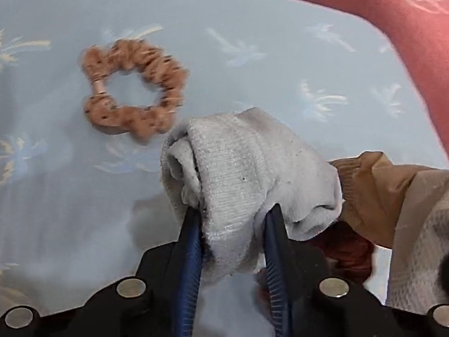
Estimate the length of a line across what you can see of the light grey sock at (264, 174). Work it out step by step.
Physical size ≈ 5.7 cm
Opposite edges: (175, 213), (316, 152)
Size in pixels = sqrt((316 - 175)^2 + (213 - 152)^2) = 154 px
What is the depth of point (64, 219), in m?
0.192
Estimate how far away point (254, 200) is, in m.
0.113
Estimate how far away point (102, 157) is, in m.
0.222
